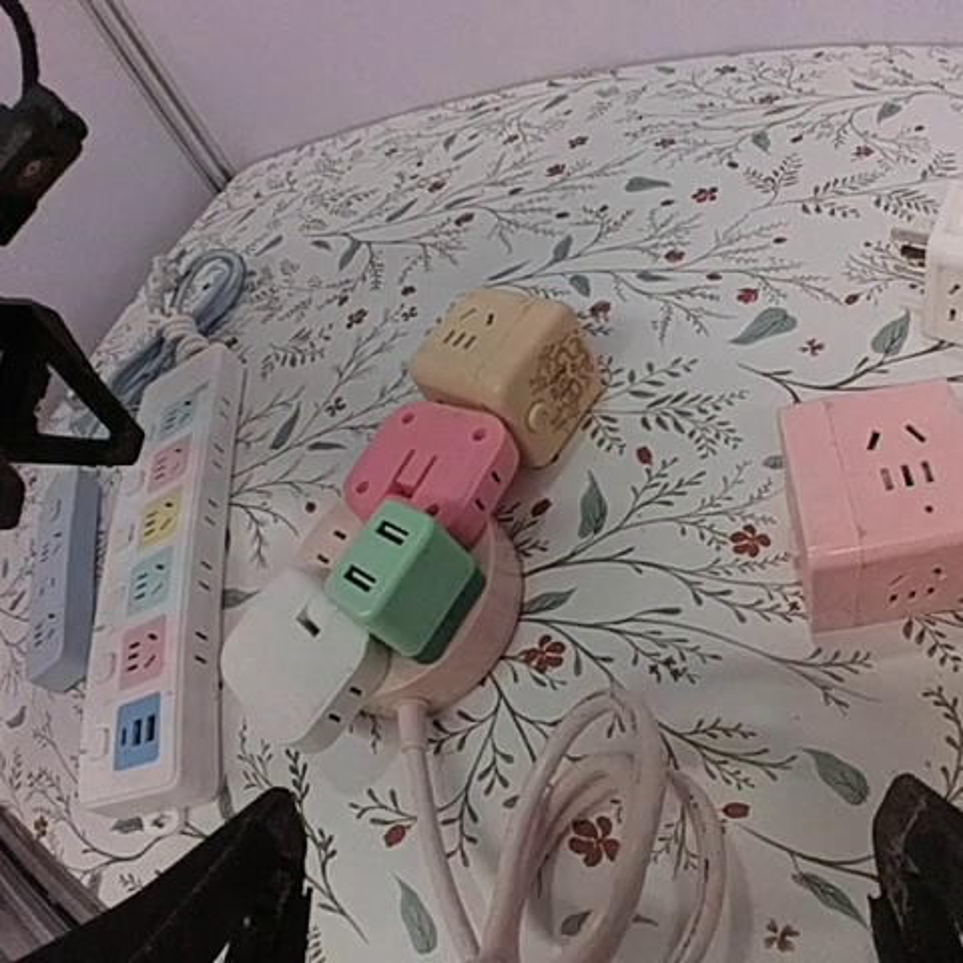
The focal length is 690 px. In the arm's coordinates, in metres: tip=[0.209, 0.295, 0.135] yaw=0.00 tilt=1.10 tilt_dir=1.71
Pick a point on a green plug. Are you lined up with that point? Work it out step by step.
Green plug: at (406, 580)
Spot straight below the gripper: (696, 873)
Gap right in the image ≈ -0.071 m
Gap up in the image ≈ 0.084 m
Image right, in the arm's axes = (cos(yaw), sin(yaw)) = (cos(0.00), sin(0.00)) = (1.000, 0.000)
Image up, in the arm's axes = (-sin(yaw), cos(yaw)) = (0.000, 1.000)
Move = gap right × image right + gap up × image up = -0.071 × (1.000, 0.000) + 0.084 × (0.000, 1.000) = (-0.071, 0.084) m
New position = tip + move = (0.209, 0.295) + (-0.071, 0.084) = (0.138, 0.379) m
Distance to move = √((-0.071)² + 0.084²) = 0.110 m
Lined up (within 0.02 m)? 0.110 ≥ 0.02, so no
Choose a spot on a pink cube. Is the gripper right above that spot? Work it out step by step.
Pink cube: at (895, 520)
Spot straight below the gripper: (696, 873)
Gap right in the image ≈ 0.073 m
Gap up in the image ≈ 0.082 m
Image right, in the arm's axes = (cos(yaw), sin(yaw)) = (cos(0.00), sin(0.00)) = (1.000, 0.000)
Image up, in the arm's axes = (-sin(yaw), cos(yaw)) = (0.000, 1.000)
Move = gap right × image right + gap up × image up = 0.073 × (1.000, 0.000) + 0.082 × (0.000, 1.000) = (0.073, 0.082) m
New position = tip + move = (0.209, 0.295) + (0.073, 0.082) = (0.282, 0.377) m
Distance to move = √(0.073² + 0.082²) = 0.110 m
Lined up (within 0.02 m)? 0.110 ≥ 0.02, so no
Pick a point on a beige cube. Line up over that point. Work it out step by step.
Beige cube: at (508, 356)
Spot straight below the gripper: (696, 873)
Gap right in the image ≈ -0.046 m
Gap up in the image ≈ 0.185 m
Image right, in the arm's axes = (cos(yaw), sin(yaw)) = (cos(0.00), sin(0.00)) = (1.000, 0.000)
Image up, in the arm's axes = (-sin(yaw), cos(yaw)) = (0.000, 1.000)
Move = gap right × image right + gap up × image up = -0.046 × (1.000, 0.000) + 0.185 × (0.000, 1.000) = (-0.046, 0.185) m
New position = tip + move = (0.209, 0.295) + (-0.046, 0.185) = (0.163, 0.480) m
Distance to move = √((-0.046)² + 0.185²) = 0.191 m
Already lined up (within 0.02 m)? 0.191 ≥ 0.02, so no
